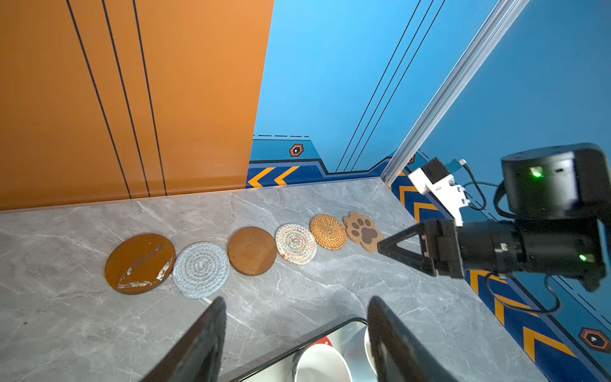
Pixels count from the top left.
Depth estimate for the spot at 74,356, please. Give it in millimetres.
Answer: The spot at 74,356 sits about 305mm away.
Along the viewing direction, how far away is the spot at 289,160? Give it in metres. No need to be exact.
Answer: That's 0.64m.
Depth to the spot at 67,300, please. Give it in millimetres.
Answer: The camera is 343mm from the spot at 67,300.
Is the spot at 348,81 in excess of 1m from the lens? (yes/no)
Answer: No.
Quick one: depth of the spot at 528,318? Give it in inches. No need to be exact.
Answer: Around 22in.
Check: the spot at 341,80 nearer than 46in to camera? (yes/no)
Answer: Yes.
